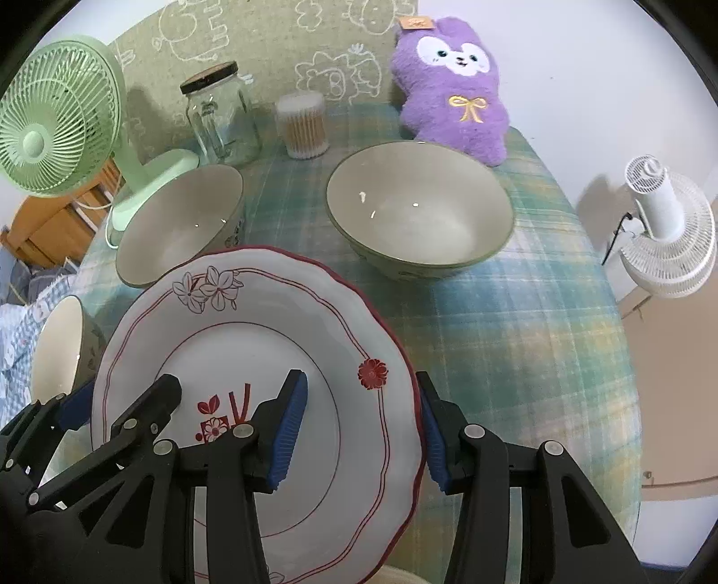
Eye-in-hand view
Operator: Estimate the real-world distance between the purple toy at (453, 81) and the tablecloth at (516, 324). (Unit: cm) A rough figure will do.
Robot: 26
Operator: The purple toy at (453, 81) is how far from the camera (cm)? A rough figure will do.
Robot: 21
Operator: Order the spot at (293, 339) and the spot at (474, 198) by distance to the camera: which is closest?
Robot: spot at (293, 339)
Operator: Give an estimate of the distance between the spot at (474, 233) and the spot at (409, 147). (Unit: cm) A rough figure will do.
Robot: 9
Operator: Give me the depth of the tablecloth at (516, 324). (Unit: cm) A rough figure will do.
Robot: 19
